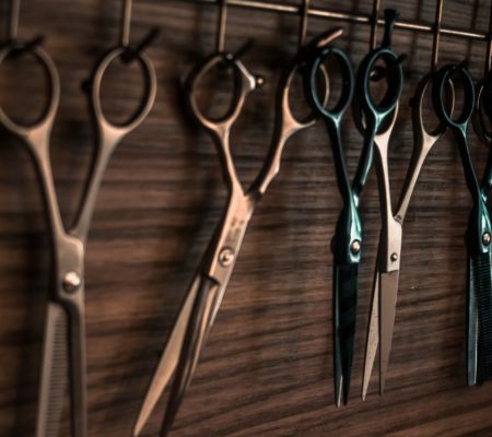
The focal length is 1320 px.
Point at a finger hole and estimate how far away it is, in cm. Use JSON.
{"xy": [124, 89], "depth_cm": 51.9}
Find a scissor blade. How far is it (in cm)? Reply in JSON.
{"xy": [343, 327], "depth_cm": 55.8}
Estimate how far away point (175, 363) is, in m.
0.524
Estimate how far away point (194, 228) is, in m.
0.550
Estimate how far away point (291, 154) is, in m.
0.574
